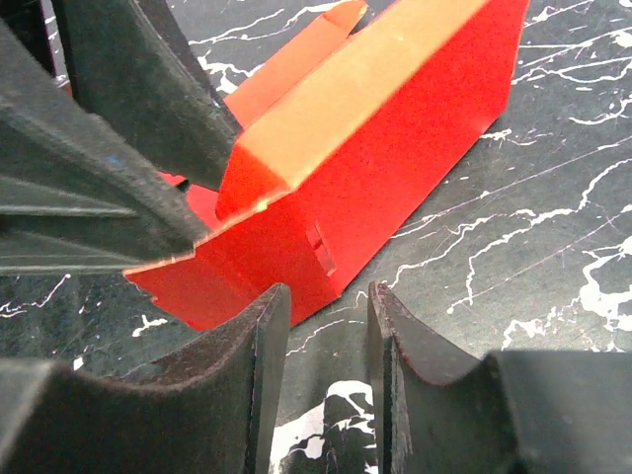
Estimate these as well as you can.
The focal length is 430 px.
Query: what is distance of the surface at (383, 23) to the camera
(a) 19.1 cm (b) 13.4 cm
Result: (b)
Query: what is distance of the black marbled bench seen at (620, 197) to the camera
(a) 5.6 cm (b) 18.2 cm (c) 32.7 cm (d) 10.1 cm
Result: (b)
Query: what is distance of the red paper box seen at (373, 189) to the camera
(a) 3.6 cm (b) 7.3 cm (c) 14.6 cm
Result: (c)
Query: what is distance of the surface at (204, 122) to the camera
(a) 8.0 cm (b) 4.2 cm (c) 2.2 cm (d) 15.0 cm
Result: (d)
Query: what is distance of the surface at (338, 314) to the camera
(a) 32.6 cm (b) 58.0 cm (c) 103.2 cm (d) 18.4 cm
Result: (d)
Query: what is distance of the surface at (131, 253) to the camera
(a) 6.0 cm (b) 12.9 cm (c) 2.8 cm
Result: (b)
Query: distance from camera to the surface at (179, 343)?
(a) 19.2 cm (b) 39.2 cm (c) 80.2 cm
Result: (a)
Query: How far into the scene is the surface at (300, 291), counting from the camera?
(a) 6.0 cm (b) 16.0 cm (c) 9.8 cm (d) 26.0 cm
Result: (b)
